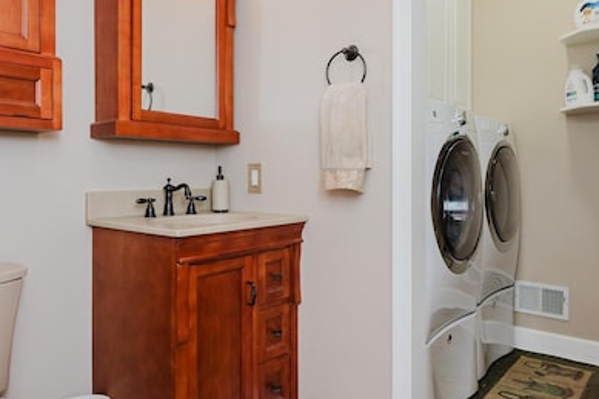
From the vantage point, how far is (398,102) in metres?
1.74

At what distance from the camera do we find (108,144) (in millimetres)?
1923

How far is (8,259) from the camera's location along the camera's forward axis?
1.65m

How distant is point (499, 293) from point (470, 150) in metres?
0.94

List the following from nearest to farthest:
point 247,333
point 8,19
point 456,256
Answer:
point 8,19
point 247,333
point 456,256

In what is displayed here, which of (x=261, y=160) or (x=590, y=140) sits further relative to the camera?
(x=590, y=140)

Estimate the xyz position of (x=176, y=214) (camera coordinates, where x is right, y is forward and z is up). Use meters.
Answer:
(-0.56, 2.16, -0.07)

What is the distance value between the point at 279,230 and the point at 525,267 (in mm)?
1974

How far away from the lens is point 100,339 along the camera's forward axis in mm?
1864

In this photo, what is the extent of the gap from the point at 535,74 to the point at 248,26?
190cm

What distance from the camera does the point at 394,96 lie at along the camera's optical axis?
68.5 inches

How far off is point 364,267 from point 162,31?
126cm

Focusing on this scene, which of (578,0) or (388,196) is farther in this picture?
(578,0)

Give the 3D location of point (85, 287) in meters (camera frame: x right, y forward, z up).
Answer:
(-0.83, 1.88, -0.34)

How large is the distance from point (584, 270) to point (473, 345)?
1.05 metres

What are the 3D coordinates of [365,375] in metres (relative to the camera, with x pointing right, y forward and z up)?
(0.25, 1.89, -0.66)

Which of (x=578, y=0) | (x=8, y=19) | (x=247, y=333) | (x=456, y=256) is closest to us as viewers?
(x=8, y=19)

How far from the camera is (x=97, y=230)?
185cm

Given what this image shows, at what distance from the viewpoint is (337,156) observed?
1839 millimetres

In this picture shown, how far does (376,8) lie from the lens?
1.78 meters

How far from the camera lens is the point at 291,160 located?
2.09 meters

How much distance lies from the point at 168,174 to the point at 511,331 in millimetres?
2290

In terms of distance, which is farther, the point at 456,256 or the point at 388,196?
the point at 456,256
